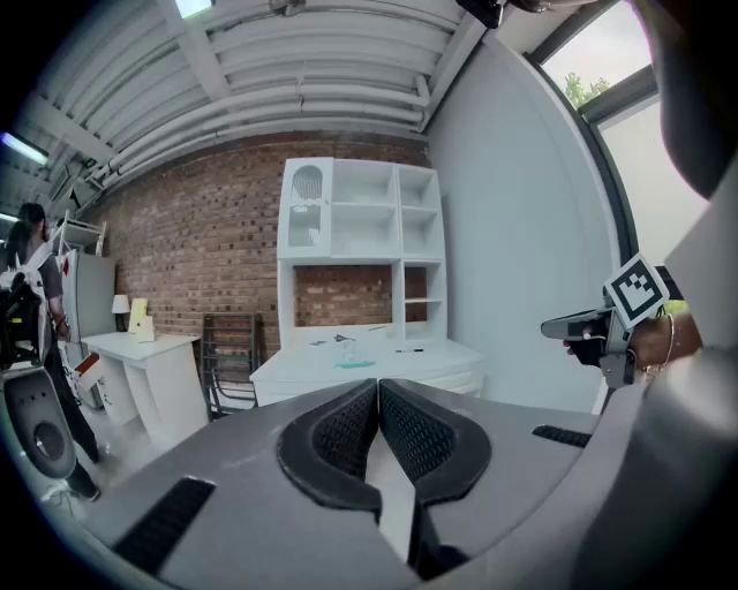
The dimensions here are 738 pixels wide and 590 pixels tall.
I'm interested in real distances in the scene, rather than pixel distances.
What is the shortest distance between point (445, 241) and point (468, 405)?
146.4cm

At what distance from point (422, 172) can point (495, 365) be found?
133.0 centimetres

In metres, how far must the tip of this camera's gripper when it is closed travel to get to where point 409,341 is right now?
0.973

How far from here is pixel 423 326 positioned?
1258 mm

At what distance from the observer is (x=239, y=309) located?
1134 mm

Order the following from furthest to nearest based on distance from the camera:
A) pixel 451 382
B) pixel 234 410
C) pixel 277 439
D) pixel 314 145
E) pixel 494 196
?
pixel 314 145, pixel 234 410, pixel 494 196, pixel 451 382, pixel 277 439

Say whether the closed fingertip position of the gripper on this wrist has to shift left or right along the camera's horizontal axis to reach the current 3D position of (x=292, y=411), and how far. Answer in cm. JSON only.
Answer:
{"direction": "left", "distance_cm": 4.4}

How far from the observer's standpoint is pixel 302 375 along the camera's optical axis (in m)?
0.617

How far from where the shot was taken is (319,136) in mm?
1205

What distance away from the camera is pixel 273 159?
1.141 meters

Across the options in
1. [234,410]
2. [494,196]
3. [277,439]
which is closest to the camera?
[277,439]

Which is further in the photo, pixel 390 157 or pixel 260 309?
pixel 390 157

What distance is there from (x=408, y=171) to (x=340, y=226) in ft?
1.987

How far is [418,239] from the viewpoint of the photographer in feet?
4.184

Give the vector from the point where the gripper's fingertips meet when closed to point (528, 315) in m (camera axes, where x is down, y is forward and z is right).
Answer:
(0.045, 0.572, 0.741)

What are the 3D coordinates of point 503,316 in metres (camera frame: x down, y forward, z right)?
(0.119, 0.834, 0.713)

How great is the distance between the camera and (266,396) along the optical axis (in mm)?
562

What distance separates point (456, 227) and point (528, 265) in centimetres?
64.7

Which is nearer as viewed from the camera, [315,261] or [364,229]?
[315,261]

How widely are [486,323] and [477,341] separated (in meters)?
0.144

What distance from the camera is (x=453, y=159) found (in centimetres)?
109.2

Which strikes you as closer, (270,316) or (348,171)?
(348,171)

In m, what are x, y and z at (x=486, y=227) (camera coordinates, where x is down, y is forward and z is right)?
(-0.411, 0.920, 0.681)

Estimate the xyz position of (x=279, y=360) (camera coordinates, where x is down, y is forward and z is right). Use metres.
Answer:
(0.312, 0.746, -0.450)

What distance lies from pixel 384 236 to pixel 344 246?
0.986 ft

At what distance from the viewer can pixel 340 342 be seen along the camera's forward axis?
1.052m

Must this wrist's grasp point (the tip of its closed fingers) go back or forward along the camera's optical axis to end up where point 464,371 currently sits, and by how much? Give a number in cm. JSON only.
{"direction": "forward", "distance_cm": 58.9}
